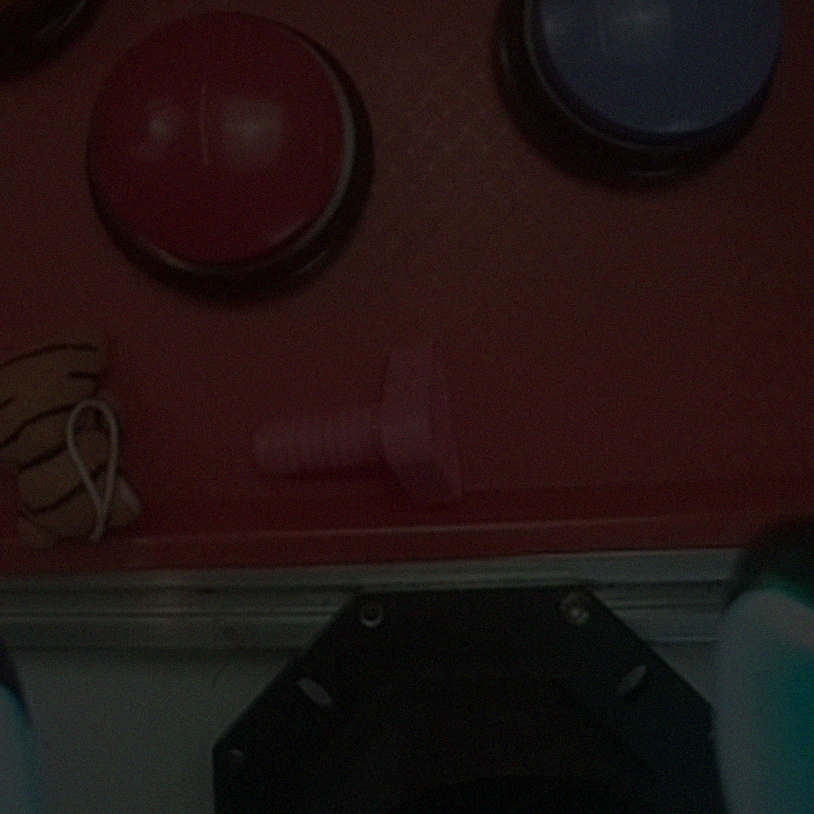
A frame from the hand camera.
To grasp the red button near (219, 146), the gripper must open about 8.3 cm.
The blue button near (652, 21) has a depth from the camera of 26.5 cm.
